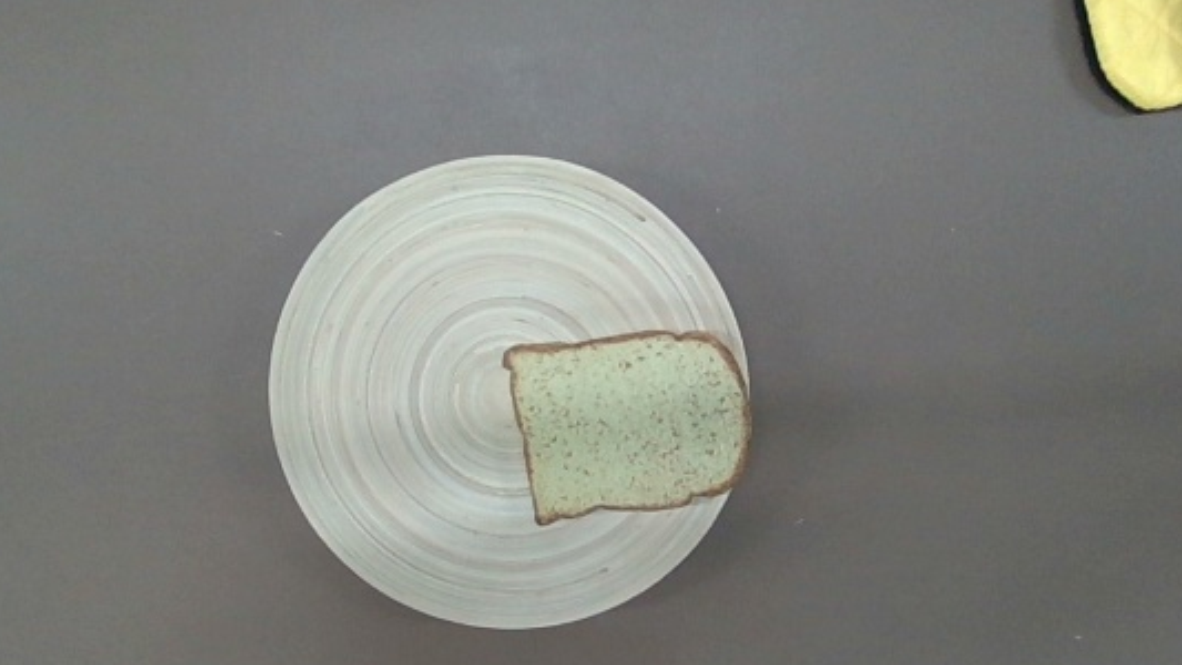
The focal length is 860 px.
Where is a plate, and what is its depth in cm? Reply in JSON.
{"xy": [480, 256], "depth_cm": 53.1}
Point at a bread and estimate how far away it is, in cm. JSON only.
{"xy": [637, 422], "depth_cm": 52.4}
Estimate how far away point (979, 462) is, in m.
0.56
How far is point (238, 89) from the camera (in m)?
0.54
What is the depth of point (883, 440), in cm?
56.0
